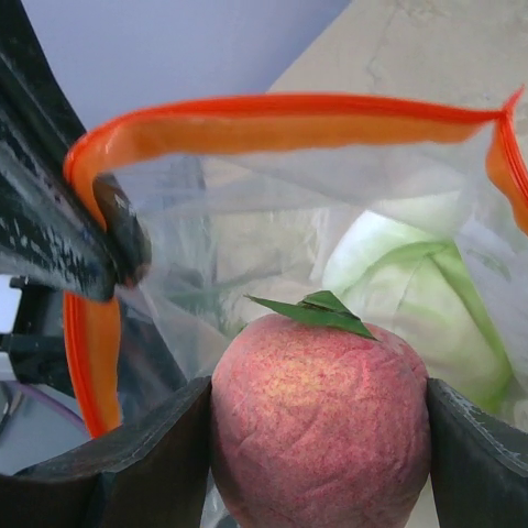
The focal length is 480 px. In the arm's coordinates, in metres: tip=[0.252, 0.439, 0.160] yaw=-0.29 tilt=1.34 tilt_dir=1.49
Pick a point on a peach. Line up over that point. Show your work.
Peach: at (321, 426)
Where the gripper would land: (320, 387)
Error right in the picture ≈ 0.022 m
Error up in the picture ≈ -0.018 m
Picture right, in the arm's axes = (cos(yaw), sin(yaw)) = (cos(-0.29), sin(-0.29)) = (0.958, -0.286)
Picture up, in the arm's axes = (-sin(yaw), cos(yaw)) = (0.286, 0.958)
Move = error right × picture right + error up × picture up = 0.022 × (0.958, -0.286) + (-0.018) × (0.286, 0.958) = (0.016, -0.024) m
Target = tip + move = (0.252, 0.439) + (0.016, -0.024) = (0.268, 0.415) m
Distance to move = √(0.016² + (-0.024)²) = 0.029 m
Lined up to begin with (within 0.02 m)? 0.029 ≥ 0.02, so no
